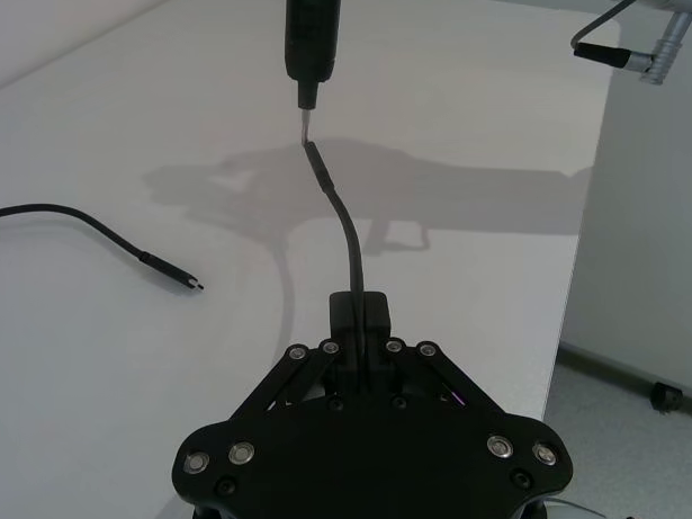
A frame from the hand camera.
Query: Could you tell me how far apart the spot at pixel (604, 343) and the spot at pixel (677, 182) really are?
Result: 17.0 inches.
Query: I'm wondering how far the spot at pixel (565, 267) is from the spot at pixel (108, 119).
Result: 14.5 inches.
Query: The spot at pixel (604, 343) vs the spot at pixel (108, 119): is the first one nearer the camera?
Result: No.
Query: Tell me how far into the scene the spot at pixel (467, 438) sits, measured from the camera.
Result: 4.1 inches.
